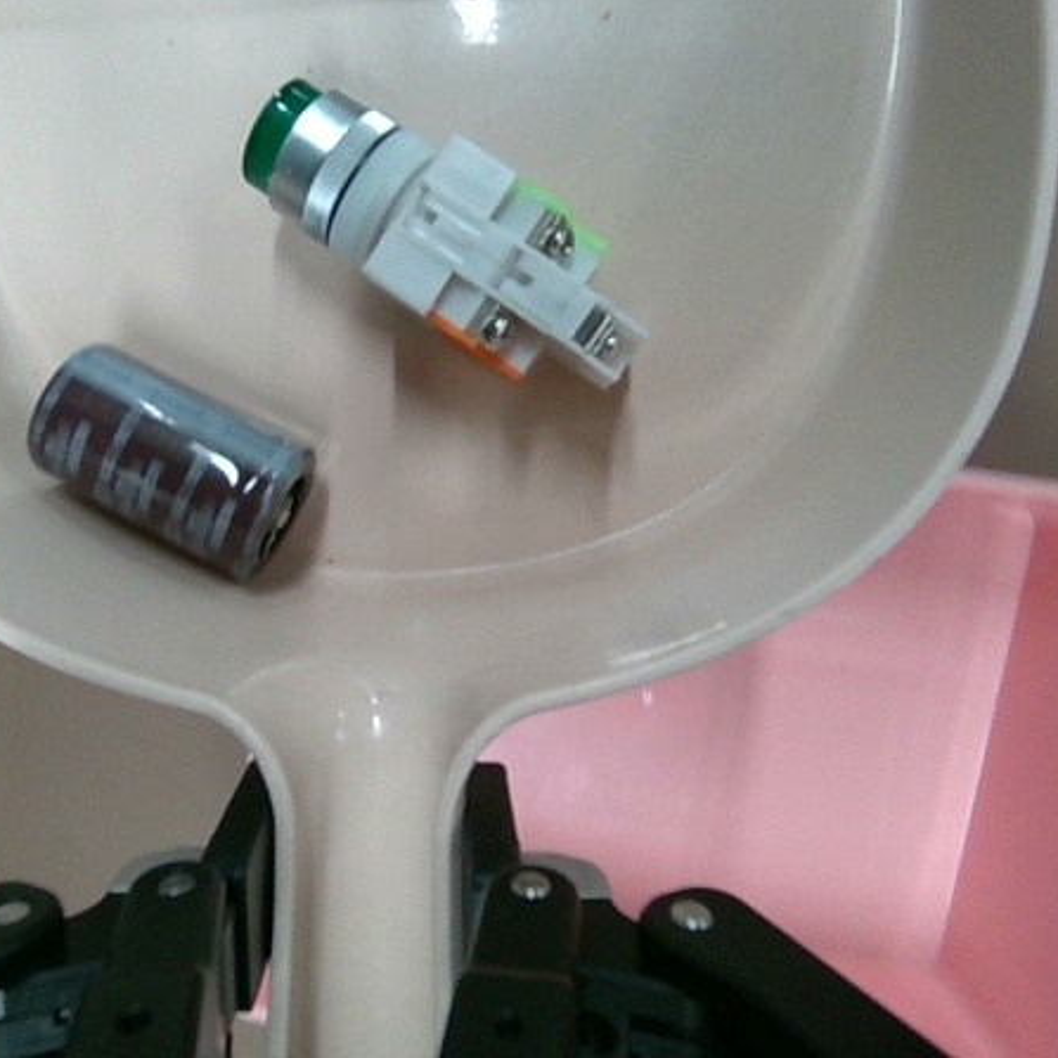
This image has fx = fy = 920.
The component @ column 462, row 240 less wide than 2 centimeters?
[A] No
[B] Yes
[A] No
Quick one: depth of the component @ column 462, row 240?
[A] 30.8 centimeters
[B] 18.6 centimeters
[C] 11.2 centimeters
[B] 18.6 centimeters
